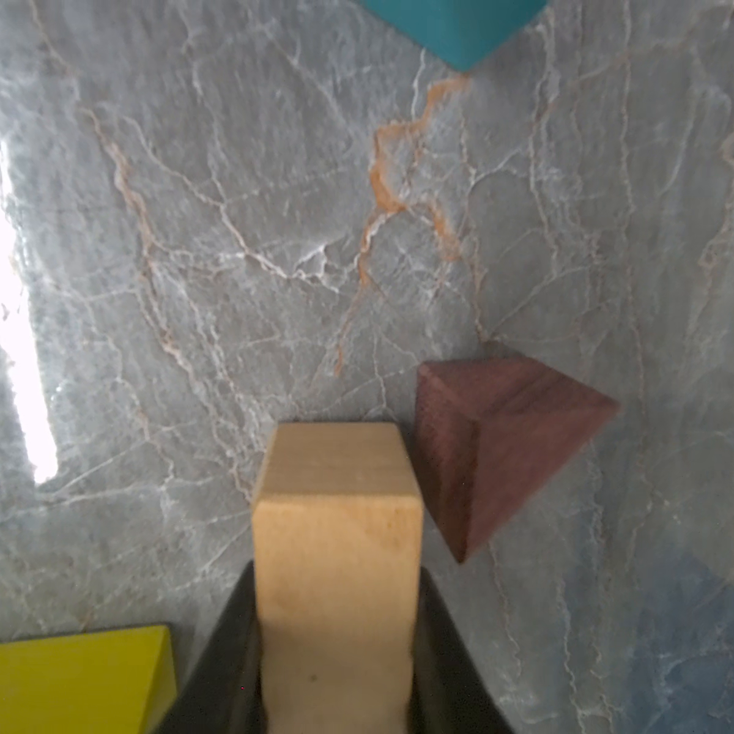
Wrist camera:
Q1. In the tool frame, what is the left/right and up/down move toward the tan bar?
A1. Right 0.0 cm, then up 3.6 cm.

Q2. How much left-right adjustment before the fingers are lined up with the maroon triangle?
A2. Right 2.8 cm.

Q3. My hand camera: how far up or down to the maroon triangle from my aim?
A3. Up 4.2 cm.

